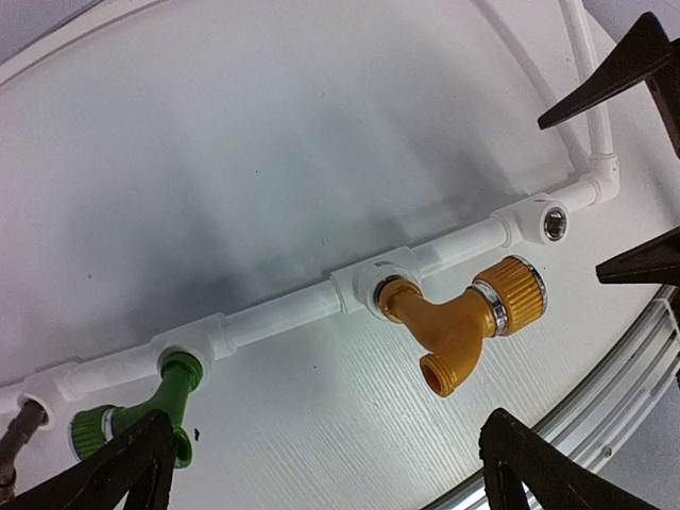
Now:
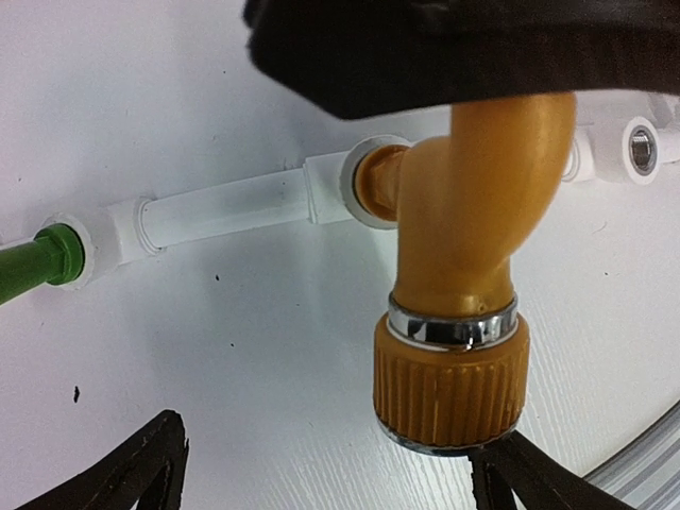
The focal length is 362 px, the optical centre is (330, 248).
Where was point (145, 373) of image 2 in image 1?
[254, 403]
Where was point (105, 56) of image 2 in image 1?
[142, 163]
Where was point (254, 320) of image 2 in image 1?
[326, 348]
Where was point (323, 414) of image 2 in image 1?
[382, 397]
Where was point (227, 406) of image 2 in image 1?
[319, 408]
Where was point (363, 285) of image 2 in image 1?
hidden
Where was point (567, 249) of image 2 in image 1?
hidden
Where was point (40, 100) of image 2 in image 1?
[86, 205]
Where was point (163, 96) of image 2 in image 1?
[211, 197]
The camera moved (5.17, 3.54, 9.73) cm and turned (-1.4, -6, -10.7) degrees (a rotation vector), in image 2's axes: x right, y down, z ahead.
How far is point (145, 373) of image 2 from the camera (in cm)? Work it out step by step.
In image 1: (254, 403)
Lens distortion: too large to triangulate
Depth by eye ≈ 18.1 cm
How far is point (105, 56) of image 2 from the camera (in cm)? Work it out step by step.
In image 1: (142, 163)
Lens distortion: too large to triangulate
Depth by eye ≈ 22.2 cm
